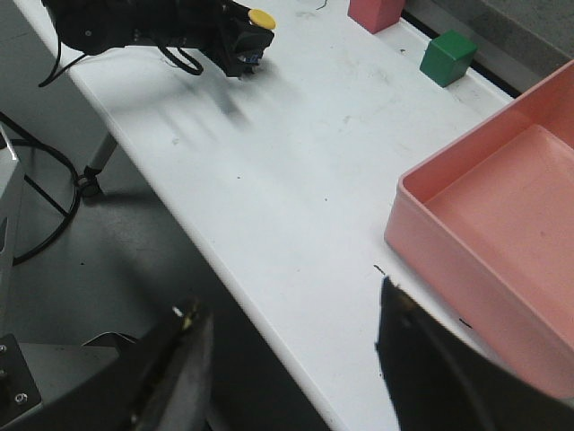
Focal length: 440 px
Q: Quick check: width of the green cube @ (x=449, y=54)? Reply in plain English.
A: The real-world width of the green cube @ (x=449, y=54) is close to 6.2 cm.
